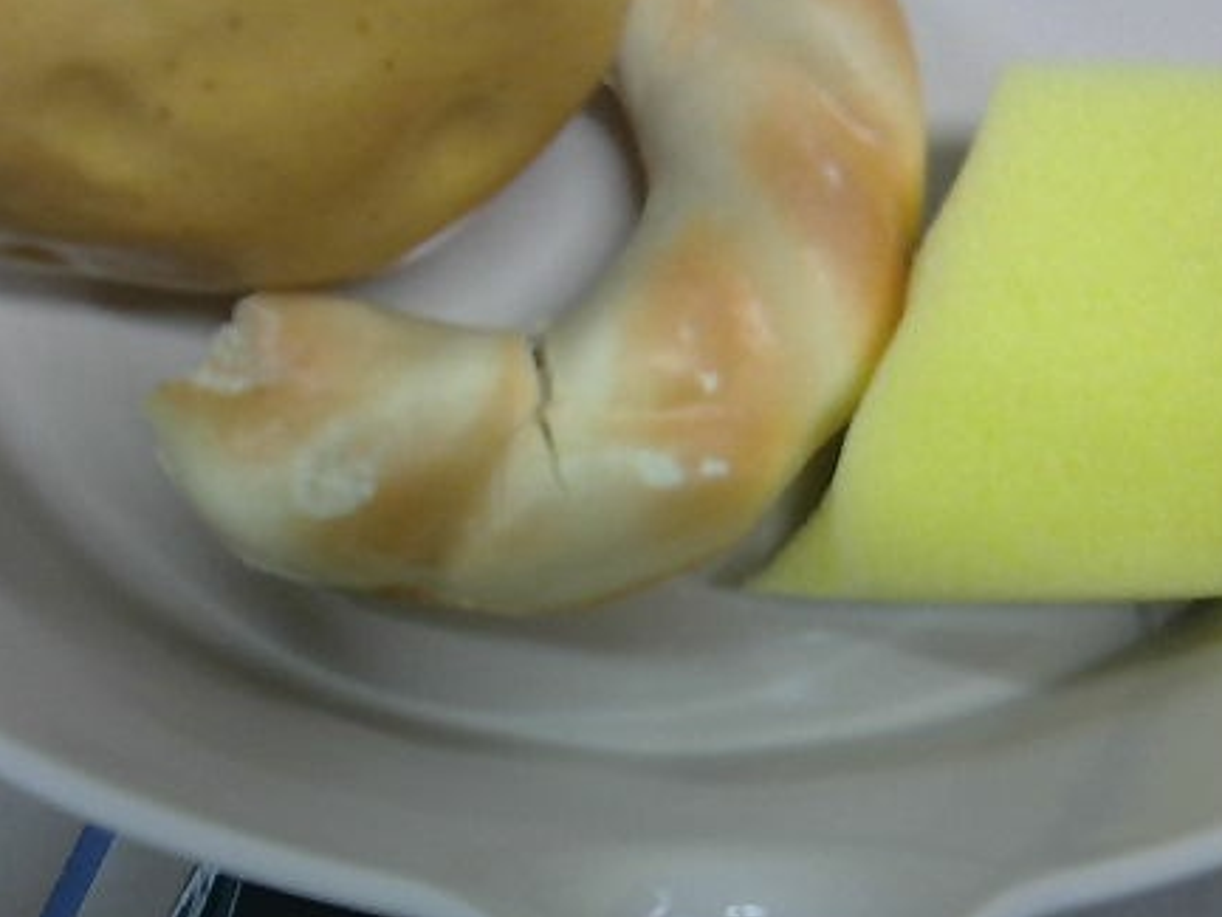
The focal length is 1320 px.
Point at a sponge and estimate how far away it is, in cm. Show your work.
Pixel: (1085, 421)
Edges: (1042, 66), (1042, 599)
Size in the image = 599 - 66 = 533 px
Physical size: about 5.9 cm
Distance from the camera = focal length * physical size / size in the image = 1320 * 5.9 / 533 = 14.6 cm
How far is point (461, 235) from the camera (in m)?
0.178
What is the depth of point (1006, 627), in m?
0.164
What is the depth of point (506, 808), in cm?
14.3
